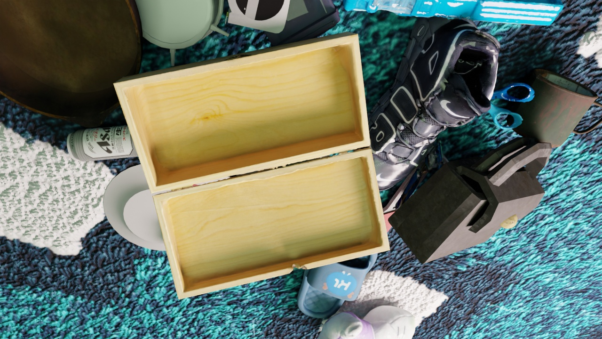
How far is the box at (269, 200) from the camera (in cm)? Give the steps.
Edges: (148, 188), (370, 141)
Real size across the line of sight ≈ 25.1 cm
Apparent size = sqrt((370 - 148)^2 + (188 - 141)^2) = 227 px
Focal length ≈ 430 px
Depth = focal length * real size / apparent size = 430 * 25.1 / 227 = 47.5 cm
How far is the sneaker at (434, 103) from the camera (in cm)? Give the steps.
Edges: (470, 20), (385, 189)
Real size across the line of sight ≈ 23.0 cm
Apparent size = sqrt((470 - 385)^2 + (189 - 20)^2) = 189 px
Depth = focal length * real size / apparent size = 430 * 23.0 / 189 = 52.3 cm
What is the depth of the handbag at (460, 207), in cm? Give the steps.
Edges: (403, 241), (551, 147)
Real size across the line of sight ≈ 24.2 cm
Apparent size = sqrt((551 - 403)^2 + (241 - 147)^2) = 175 px
Depth = focal length * real size / apparent size = 430 * 24.2 / 175 = 59.5 cm
